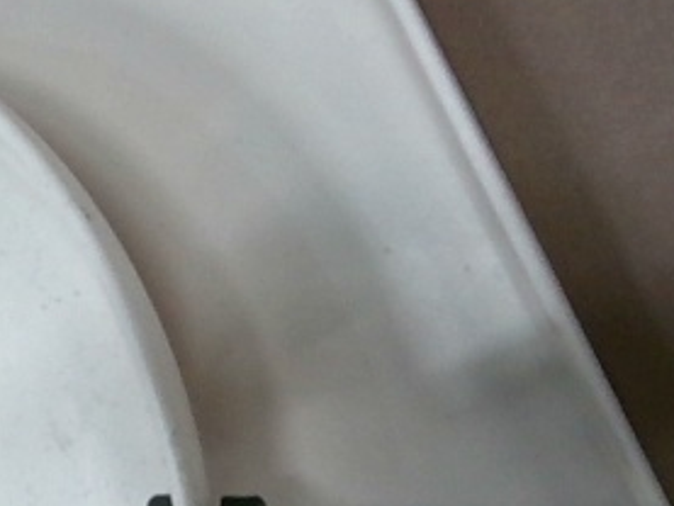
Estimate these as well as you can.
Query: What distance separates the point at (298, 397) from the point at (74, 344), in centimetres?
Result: The distance is about 4.9 cm.
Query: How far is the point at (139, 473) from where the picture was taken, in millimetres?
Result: Its depth is about 185 mm.
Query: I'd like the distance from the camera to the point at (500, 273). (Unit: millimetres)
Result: It's about 155 mm away.
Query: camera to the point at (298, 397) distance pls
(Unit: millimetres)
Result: It's roughly 176 mm from the lens.
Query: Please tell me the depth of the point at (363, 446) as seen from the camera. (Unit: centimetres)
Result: Close to 17.1 cm.
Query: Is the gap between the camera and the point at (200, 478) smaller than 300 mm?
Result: Yes
